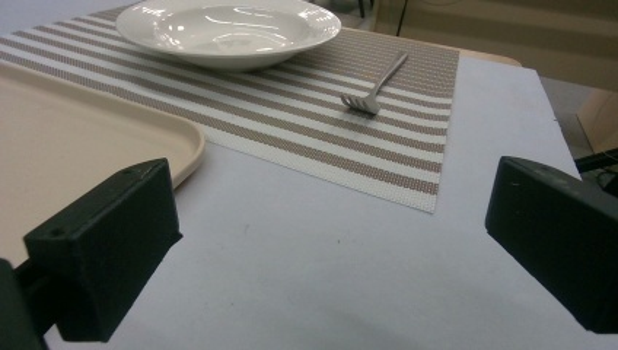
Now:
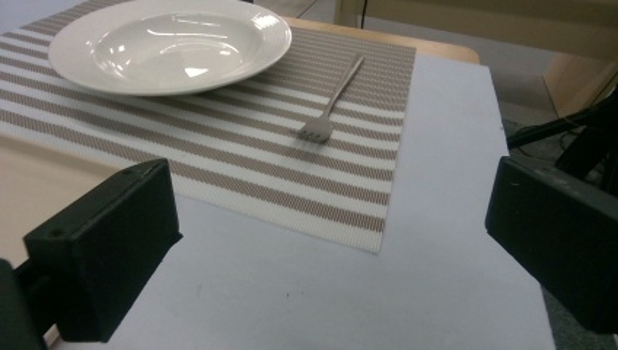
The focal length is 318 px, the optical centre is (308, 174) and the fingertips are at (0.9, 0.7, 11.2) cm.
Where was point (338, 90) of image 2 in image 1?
[383, 77]
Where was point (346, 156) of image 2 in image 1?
[394, 130]
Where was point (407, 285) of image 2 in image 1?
[466, 244]
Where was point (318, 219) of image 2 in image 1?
[368, 179]
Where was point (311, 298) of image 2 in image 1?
[363, 246]
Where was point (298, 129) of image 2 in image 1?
[344, 105]
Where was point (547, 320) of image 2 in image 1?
out of view
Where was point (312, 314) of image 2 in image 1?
[365, 261]
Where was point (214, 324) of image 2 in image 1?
[262, 260]
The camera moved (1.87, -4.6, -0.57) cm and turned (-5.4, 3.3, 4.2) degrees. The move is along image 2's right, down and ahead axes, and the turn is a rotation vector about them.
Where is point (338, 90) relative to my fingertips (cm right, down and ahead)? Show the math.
Match in image 1: (383, 77)
Lens distortion: small
With the camera's turn undone = (383, 77) rotated by (5.4, -3.3, -4.2) degrees = (358, 40)
Shift in y = 40 - 90 = -50 px
Pixels from centre = 40 - 174 = -134 px
Depth = (focal length × move down - pixels from centre × move ahead) / shift = (318 × (-4.6) - (-134) × (-0.57)) / (-50) = (-1462.8 - 76.38) / (-50) = -1539.18 / (-50) = 30.8 cm
Right of the camera = (x - centre x) × depth / focal length = (338 - 308) × 30.8 / 318 = 2.9 cm
Down from the camera = (y - centre y) × depth / focal length = (90 - 174) × 30.8 / 318 = -8.1 cm
Offset = (right, down, depth) - fingertips = (2.9, -8.1, 30.8) - (0.9, 0.7, 11.2) = (2.0, -8.8, 19.6) cm
Would the fingertips close on that exact spot? no
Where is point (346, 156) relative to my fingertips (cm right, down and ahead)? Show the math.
Match in image 1: (394, 130)
Lens distortion: small
With the camera's turn undone = (394, 130) rotated by (5.4, -3.3, -4.2) degrees = (371, 94)
Shift in y = 94 - 156 = -62 px
Pixels from centre = 94 - 174 = -80 px
Depth = (focal length × move down - pixels from centre × move ahead) / shift = (318 × (-4.6) - (-80) × (-0.57)) / (-62) = (-1462.8 - 45.6) / (-62) = -1508.4 / (-62) = 24.3 cm
Right of the camera = (x - centre x) × depth / focal length = (346 - 308) × 24.3 / 318 = 2.9 cm
Down from the camera = (y - centre y) × depth / focal length = (156 - 174) × 24.3 / 318 = -1.4 cm
Offset = (right, down, depth) - fingertips = (2.9, -1.4, 24.3) - (0.9, 0.7, 11.2) = (2.0, -2.1, 13.1) cm
Would the fingertips close on that exact spot? no
